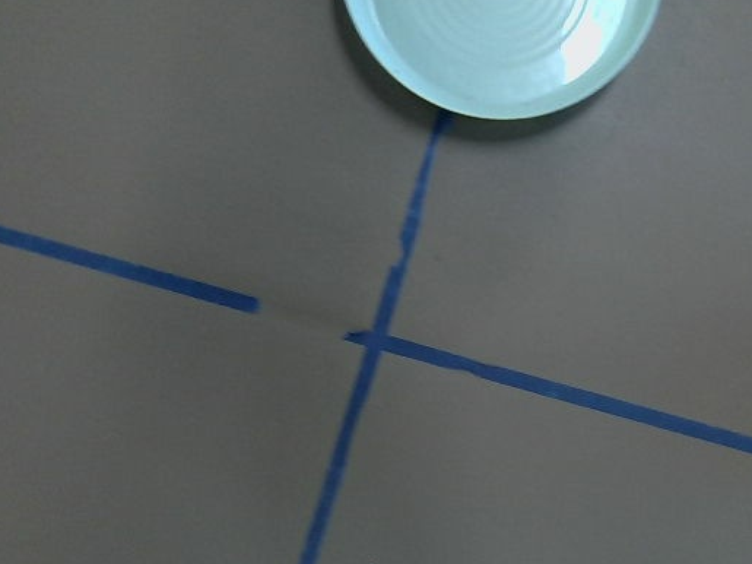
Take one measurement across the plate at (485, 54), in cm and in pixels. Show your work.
True size ~ 14.9 cm
Opposite edges: (374, 56), (632, 56)
Apparent size = 632 - 374 = 258 px
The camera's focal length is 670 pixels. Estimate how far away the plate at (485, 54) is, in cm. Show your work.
Distance from the camera = focal length * true size / apparent size = 670 * 14.9 / 258 = 38.7 cm
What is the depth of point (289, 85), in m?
0.40
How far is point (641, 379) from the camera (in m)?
0.41
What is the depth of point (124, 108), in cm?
39.1
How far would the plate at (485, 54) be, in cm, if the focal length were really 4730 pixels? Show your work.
Distance from the camera = focal length * true size / apparent size = 4730 * 14.9 / 258 = 273.2 cm
